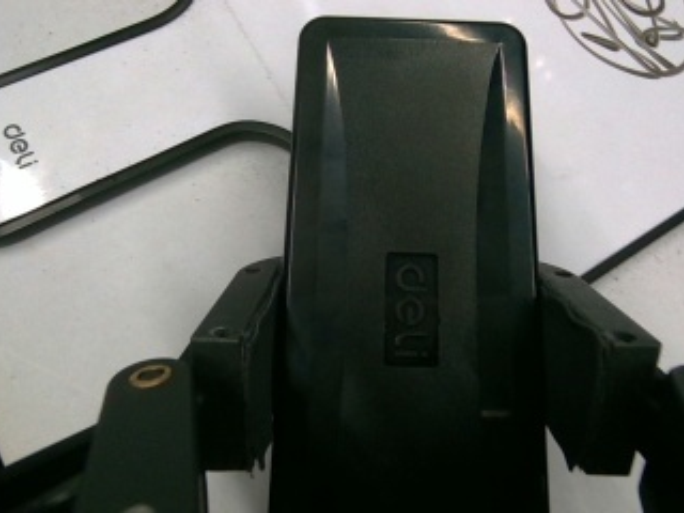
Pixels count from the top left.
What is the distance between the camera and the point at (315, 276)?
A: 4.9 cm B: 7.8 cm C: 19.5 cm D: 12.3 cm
B
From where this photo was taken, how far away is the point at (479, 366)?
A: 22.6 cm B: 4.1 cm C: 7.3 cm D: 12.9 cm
C
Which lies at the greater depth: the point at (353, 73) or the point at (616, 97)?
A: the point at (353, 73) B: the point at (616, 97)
B
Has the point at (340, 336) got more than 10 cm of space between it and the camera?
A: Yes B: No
B
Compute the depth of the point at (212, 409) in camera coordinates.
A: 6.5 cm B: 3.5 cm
A
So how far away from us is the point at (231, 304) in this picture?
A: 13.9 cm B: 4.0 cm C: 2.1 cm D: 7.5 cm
D
